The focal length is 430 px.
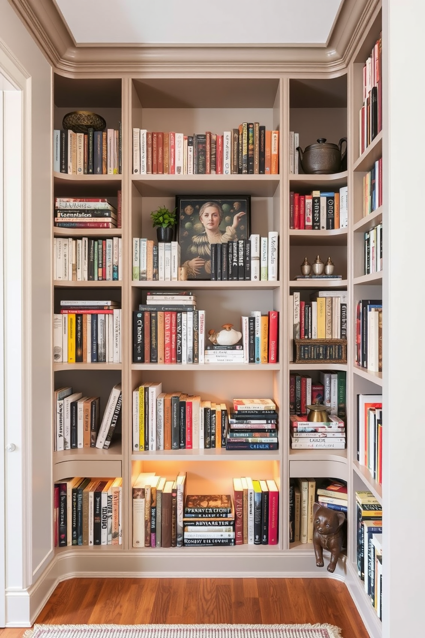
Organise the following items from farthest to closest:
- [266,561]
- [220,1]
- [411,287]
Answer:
[266,561] > [220,1] > [411,287]

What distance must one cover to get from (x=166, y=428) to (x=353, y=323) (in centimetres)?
107

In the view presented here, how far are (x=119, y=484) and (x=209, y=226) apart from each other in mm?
1470

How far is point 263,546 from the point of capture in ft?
7.11

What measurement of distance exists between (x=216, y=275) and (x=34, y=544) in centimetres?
148

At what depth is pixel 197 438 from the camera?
2227 mm

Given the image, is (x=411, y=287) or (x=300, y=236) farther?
(x=300, y=236)

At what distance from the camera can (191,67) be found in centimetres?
210

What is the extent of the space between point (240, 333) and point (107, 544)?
1264 millimetres

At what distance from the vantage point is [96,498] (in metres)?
2.18

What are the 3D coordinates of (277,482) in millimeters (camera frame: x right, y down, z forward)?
(335, 844, 2225)

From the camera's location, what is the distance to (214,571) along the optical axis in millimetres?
2137

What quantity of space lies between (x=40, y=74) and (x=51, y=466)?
1.82 metres

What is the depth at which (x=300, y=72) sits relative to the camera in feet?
6.96

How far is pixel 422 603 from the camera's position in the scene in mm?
1249

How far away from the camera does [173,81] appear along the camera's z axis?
7.07 feet

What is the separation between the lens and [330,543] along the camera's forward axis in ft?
6.68

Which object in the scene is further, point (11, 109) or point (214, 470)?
point (214, 470)

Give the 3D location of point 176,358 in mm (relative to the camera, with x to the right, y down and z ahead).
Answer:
(-182, 199, 2189)

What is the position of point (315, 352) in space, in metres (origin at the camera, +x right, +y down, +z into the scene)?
(0.51, 0.17, 2.16)

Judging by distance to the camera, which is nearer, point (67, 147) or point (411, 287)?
point (411, 287)

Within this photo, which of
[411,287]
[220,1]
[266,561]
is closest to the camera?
[411,287]

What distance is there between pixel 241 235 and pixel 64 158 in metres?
1.00
